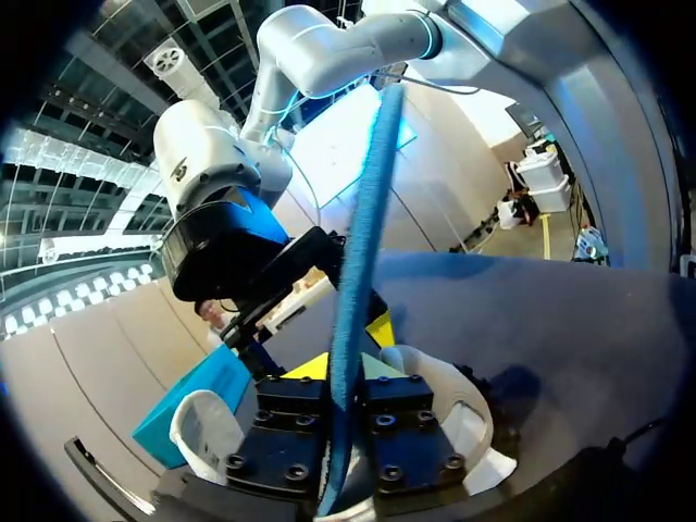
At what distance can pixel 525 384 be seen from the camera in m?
0.126

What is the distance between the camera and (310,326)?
2.337 ft

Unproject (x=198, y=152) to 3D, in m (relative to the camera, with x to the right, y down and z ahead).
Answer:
(-0.132, -0.102, 0.157)

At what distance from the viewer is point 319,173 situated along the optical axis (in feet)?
5.915

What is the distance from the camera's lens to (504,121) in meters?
1.793

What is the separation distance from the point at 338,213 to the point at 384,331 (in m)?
2.082

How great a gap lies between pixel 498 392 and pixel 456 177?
246.4 cm

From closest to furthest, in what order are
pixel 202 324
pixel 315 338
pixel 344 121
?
pixel 315 338 < pixel 344 121 < pixel 202 324

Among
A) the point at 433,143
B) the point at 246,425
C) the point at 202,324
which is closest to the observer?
the point at 246,425

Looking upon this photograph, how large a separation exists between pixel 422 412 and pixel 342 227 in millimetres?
2194

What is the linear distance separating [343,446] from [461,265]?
1.264 ft

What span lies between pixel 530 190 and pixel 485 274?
2.084 m

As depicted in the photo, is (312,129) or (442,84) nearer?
(442,84)

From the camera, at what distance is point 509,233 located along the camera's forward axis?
1762 mm

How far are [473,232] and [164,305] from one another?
3543 mm

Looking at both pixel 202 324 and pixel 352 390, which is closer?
pixel 352 390

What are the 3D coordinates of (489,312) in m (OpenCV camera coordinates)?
(0.174, 0.056, 0.236)

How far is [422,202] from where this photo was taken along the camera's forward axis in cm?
210.2

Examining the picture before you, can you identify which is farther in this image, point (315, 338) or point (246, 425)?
point (315, 338)

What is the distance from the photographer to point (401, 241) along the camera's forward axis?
2.161m

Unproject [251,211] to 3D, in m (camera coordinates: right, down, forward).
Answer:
(-0.065, -0.038, 0.146)

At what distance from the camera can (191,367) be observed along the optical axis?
1884 millimetres

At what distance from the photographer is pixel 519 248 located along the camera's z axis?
1.483 meters
